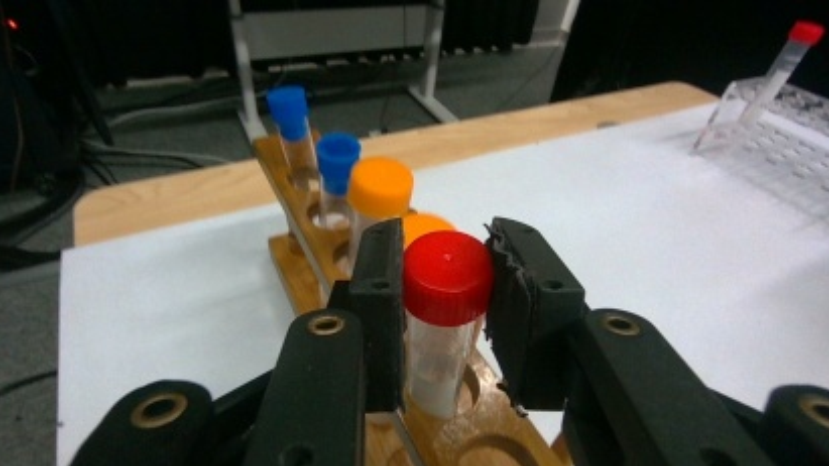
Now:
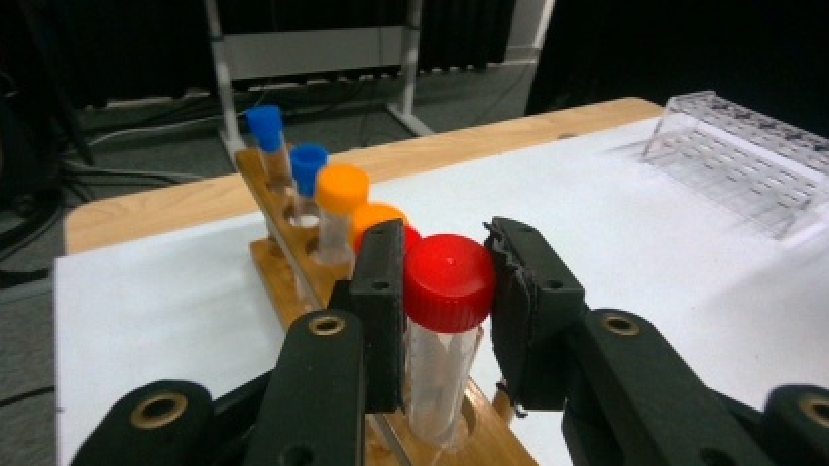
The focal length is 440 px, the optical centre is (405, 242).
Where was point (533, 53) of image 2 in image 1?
[561, 35]
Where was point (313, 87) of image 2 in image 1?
[334, 69]
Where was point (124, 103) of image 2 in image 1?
[143, 83]
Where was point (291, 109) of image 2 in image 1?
[310, 91]
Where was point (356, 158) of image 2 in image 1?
[379, 145]
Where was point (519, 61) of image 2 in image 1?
[545, 43]
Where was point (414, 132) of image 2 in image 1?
[436, 116]
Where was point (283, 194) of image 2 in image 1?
[306, 189]
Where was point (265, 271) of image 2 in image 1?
[284, 270]
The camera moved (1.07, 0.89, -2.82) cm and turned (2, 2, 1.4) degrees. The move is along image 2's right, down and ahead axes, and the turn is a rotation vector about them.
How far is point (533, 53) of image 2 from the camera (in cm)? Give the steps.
Same point in image 1: (561, 35)
Lens distortion: small
Corrected for the turn = (561, 35) rotated by (-2, -2, -1.4) degrees = (537, 52)
Shift in x = 537 - 533 = 4 px, too small to triangulate
Estimated depth ~ 281.8 cm
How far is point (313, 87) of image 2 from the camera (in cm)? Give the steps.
Same point in image 1: (334, 69)
Lens distortion: small
Corrected for the turn = (334, 69) rotated by (-2, -2, -1.4) degrees = (315, 87)
Shift in x = 315 - 313 = 2 px, too small to triangulate
Estimated depth ~ 216.7 cm
